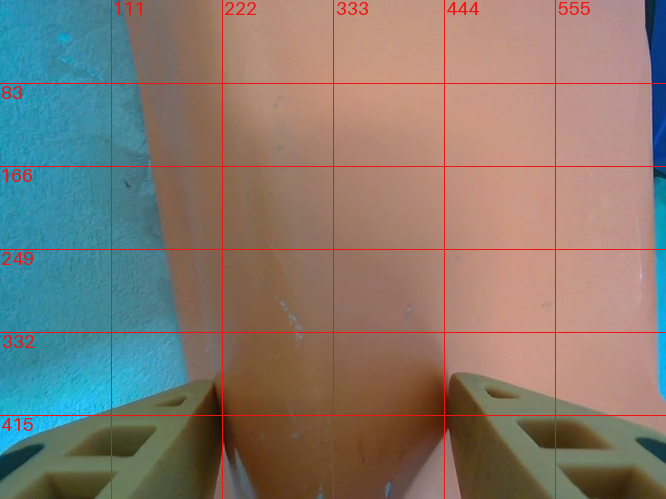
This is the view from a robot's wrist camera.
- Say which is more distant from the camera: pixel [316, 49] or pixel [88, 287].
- pixel [88, 287]
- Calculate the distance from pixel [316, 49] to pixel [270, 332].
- 4.9cm
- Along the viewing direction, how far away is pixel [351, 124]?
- 7.3cm
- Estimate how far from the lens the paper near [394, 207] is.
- 7.8cm
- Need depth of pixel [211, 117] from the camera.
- 6.7cm
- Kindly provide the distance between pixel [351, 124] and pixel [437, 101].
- 2.4cm
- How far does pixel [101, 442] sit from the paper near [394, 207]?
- 6.8cm
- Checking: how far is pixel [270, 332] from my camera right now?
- 6.8cm
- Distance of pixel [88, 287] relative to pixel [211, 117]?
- 7.2cm
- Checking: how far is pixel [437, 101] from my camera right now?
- 8.4cm
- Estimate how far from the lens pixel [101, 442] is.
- 7.1cm
